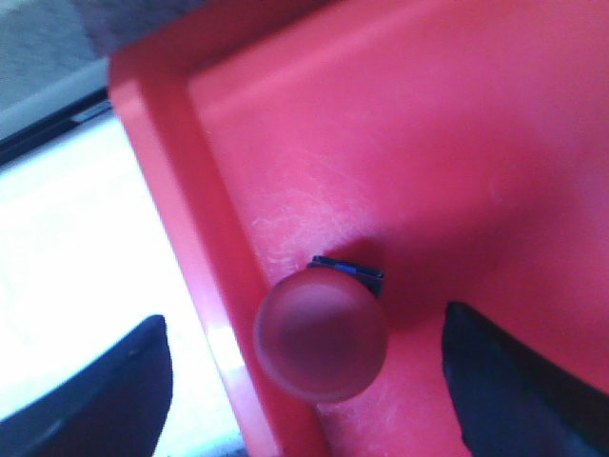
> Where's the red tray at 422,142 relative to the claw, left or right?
I'm going with right.
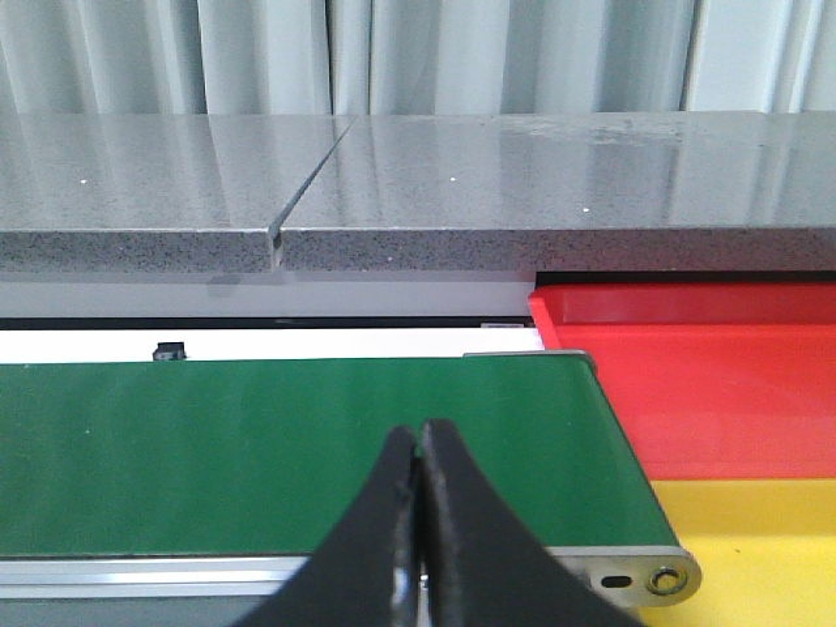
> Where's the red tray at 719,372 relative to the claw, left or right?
I'm going with right.
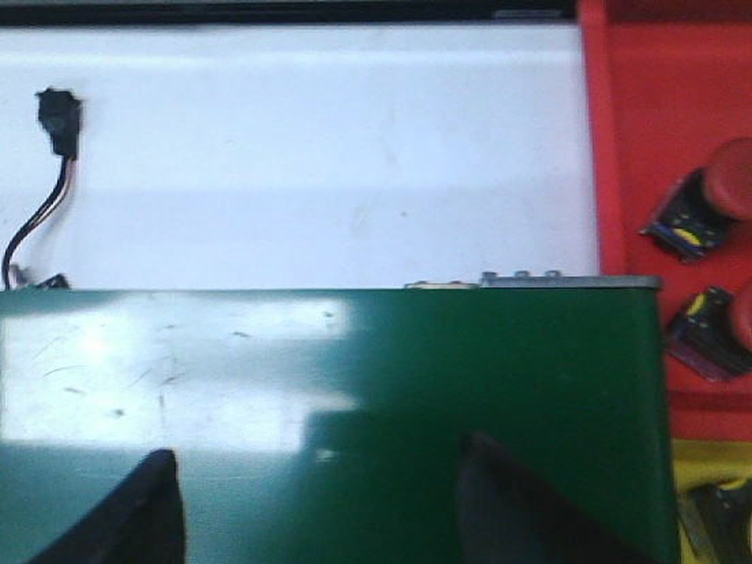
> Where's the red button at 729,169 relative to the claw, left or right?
I'm going with right.
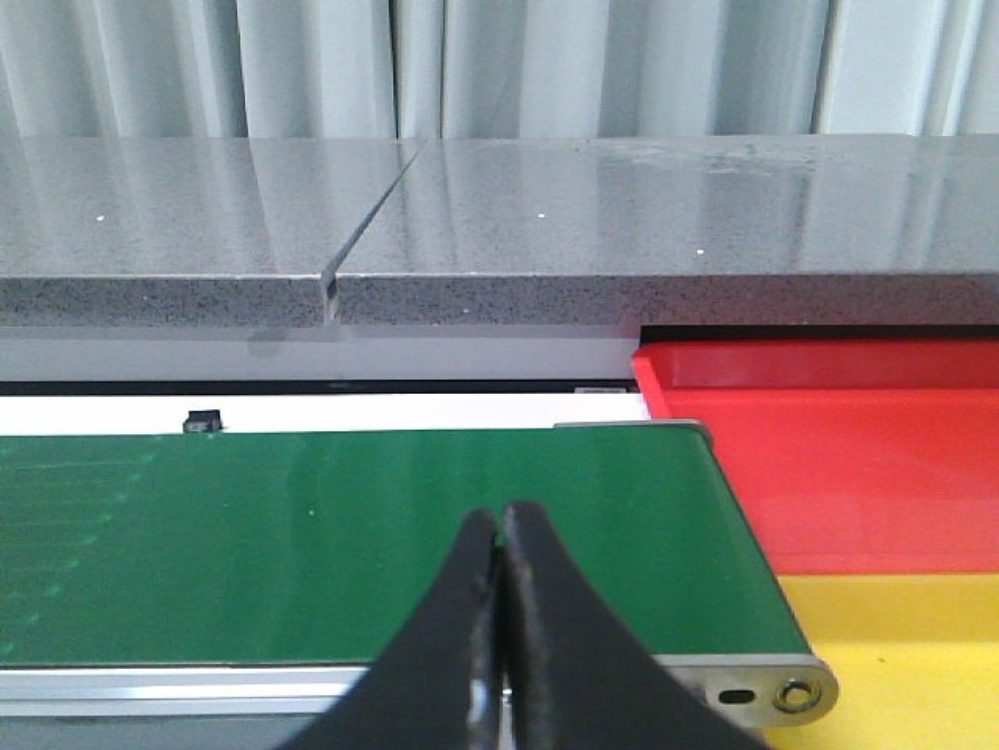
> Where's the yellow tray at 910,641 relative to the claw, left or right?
I'm going with right.
